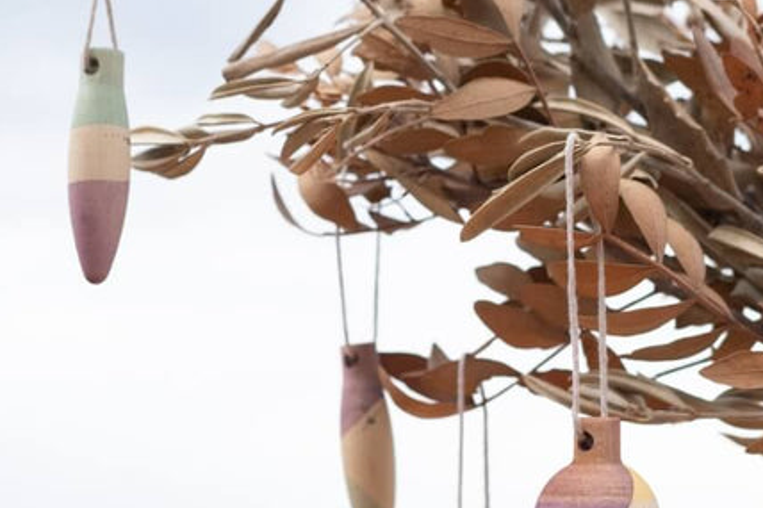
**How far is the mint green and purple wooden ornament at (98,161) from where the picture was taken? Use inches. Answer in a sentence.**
The mint green and purple wooden ornament at (98,161) has a depth from the camera of 27.5 inches.

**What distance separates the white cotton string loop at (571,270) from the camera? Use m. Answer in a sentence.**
Along the camera's viewing axis, the white cotton string loop at (571,270) is 0.690 metres out.

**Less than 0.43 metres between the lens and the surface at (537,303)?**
Nope

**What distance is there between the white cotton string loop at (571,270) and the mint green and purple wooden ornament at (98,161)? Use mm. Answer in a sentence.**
The distance separating the white cotton string loop at (571,270) and the mint green and purple wooden ornament at (98,161) is roughly 131 millimetres.

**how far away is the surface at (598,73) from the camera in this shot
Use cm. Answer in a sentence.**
The surface at (598,73) is at a depth of 85.0 centimetres.

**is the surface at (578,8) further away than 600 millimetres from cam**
Yep

